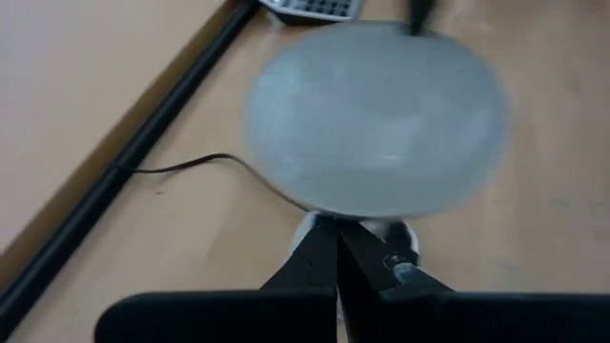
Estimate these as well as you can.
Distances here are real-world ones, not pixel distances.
[INFO] d(point (130, 228), point (457, 306)): 32 cm.
[INFO] point (215, 309) vs point (91, 191) nearer: Point (215, 309).
[INFO] estimated 3D distance, point (215, 309) to point (487, 46): 46 cm.
[INFO] dist point (91, 191) to point (247, 42): 29 cm.
[INFO] proximity winner point (457, 306) vs point (487, 46): Point (457, 306).
[INFO] depth to point (247, 42): 46 cm.
[INFO] distance from camera to point (130, 228): 30 cm.
